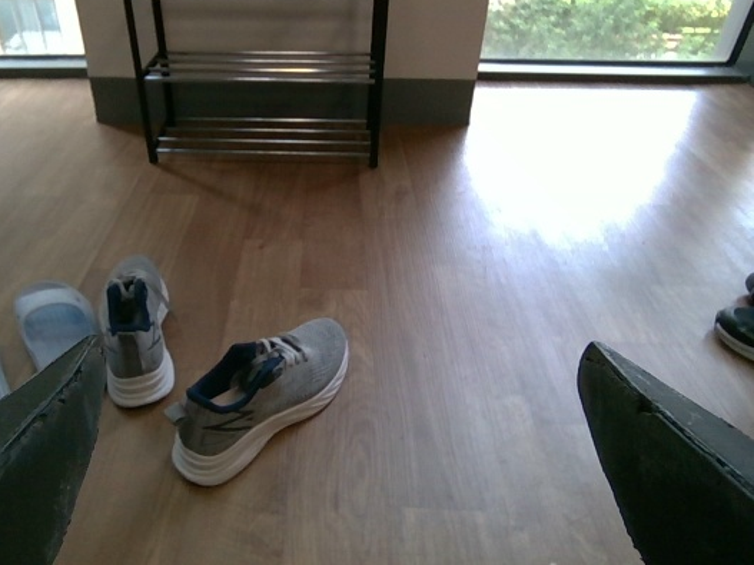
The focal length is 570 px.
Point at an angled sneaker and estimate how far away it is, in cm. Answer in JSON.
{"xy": [272, 382], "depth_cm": 64.0}
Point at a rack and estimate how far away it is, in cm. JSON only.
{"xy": [168, 75], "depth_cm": 136.3}
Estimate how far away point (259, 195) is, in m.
1.135
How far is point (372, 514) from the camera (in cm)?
59.7
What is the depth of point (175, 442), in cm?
64.8
